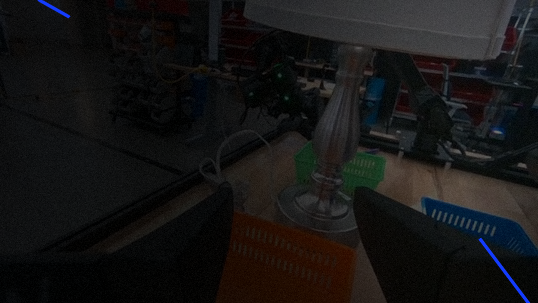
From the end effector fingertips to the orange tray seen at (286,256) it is 0.207 m.
